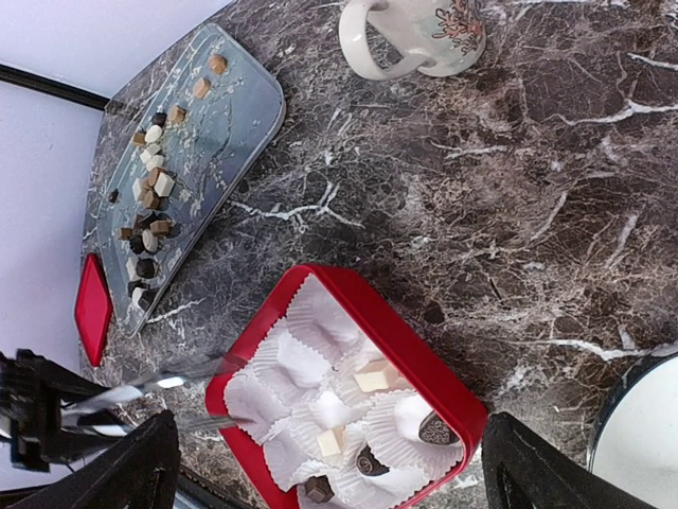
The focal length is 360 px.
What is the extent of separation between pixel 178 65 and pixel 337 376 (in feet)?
1.762

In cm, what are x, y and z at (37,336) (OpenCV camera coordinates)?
(-68.3, 19.1, 64.6)

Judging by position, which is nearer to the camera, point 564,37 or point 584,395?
point 584,395

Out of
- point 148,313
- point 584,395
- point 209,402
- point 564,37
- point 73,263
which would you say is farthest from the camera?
point 73,263

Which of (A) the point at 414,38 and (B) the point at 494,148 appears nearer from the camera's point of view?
(A) the point at 414,38

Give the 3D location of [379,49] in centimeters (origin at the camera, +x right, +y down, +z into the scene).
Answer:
(4.8, -19.6, 30.7)

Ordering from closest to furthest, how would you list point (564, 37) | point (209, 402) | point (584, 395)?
point (584, 395)
point (564, 37)
point (209, 402)

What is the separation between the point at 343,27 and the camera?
0.577ft

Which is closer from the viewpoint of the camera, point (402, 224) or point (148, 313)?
point (402, 224)

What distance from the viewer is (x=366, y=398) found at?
9.99 inches

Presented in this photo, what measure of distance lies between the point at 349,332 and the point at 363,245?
0.072 metres

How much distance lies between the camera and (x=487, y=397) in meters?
0.227

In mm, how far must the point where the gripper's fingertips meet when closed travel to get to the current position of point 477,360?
178

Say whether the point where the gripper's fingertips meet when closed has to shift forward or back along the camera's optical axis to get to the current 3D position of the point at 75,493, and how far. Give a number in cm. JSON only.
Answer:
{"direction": "back", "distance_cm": 4.4}

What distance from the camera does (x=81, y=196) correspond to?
0.760m

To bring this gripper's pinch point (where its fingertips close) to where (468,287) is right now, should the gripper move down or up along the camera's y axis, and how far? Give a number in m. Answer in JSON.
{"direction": "up", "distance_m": 0.029}

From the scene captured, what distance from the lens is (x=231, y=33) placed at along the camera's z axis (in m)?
0.456

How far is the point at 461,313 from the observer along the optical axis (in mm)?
246

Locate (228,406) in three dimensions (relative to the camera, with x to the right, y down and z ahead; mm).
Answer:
(-98, 148, 325)

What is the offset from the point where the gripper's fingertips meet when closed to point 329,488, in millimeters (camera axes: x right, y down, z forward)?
(1, 153, 181)

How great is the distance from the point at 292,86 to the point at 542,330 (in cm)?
33.6

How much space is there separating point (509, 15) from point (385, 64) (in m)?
0.124

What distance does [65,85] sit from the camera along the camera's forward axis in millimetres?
687

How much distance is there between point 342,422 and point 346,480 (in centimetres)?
5.5

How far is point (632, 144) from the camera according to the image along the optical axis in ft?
0.594

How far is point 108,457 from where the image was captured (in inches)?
2.54

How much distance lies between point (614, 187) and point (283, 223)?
28.8cm
